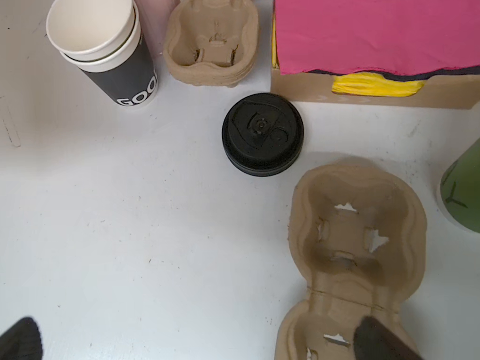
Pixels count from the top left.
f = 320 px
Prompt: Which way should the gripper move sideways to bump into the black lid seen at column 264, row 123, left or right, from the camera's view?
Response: right

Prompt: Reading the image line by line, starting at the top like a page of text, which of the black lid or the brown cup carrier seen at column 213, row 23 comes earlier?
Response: the brown cup carrier

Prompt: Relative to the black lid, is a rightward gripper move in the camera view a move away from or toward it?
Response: toward

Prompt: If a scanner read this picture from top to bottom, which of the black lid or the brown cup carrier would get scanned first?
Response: the brown cup carrier

